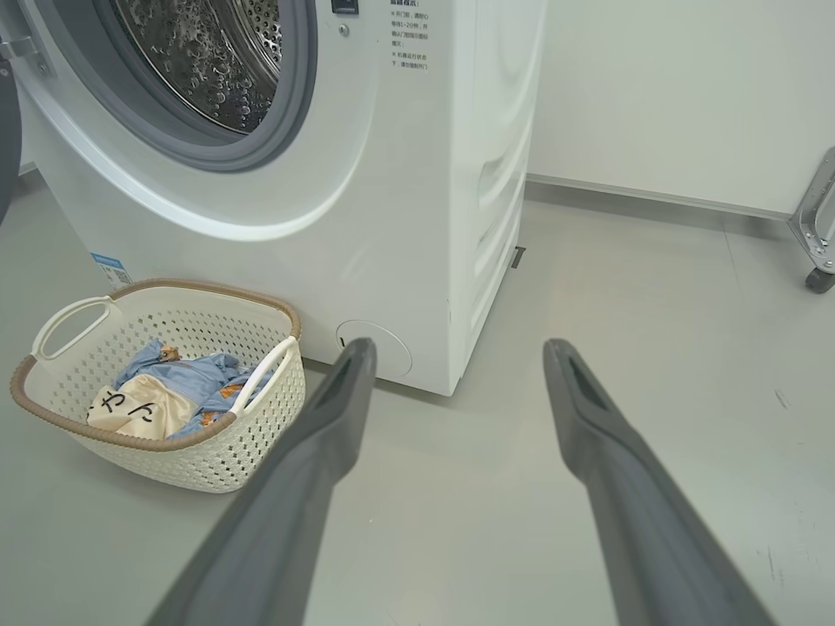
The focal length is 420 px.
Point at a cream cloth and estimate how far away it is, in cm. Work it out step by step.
Location: (147, 411)
Opposite edges: (97, 396), (191, 416)
Size in pixels = sqrt((191 - 97)^2 + (416 - 396)^2) = 96 px
Real size: about 11.5 cm
Distance = focal length * real size / size in pixels = 420 * 11.5 / 96 = 50.3 cm
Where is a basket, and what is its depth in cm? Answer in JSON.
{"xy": [209, 318], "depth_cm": 61.2}
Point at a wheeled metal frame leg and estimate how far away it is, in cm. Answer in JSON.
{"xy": [823, 276], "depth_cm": 80.5}
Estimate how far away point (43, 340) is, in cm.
49.8
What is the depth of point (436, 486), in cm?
52.8
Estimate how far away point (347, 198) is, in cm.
43.2
